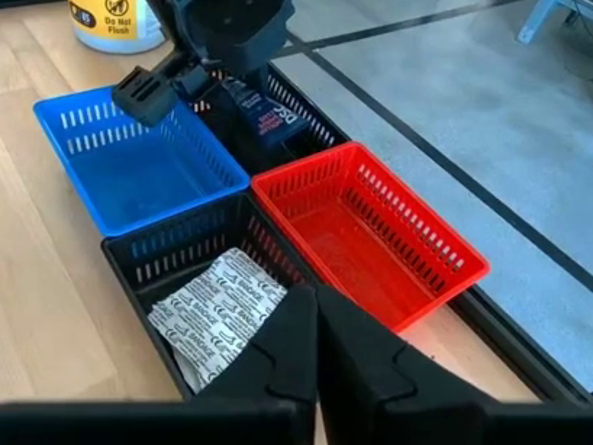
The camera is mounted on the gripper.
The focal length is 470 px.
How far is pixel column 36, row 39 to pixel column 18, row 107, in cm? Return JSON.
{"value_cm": 12.6}

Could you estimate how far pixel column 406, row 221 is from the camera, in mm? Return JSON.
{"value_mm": 386}

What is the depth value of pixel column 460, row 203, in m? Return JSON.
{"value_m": 1.753}

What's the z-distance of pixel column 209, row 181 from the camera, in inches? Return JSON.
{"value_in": 15.3}

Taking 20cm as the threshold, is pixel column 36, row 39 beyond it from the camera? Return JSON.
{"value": true}

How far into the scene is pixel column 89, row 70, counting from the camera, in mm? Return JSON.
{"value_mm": 493}

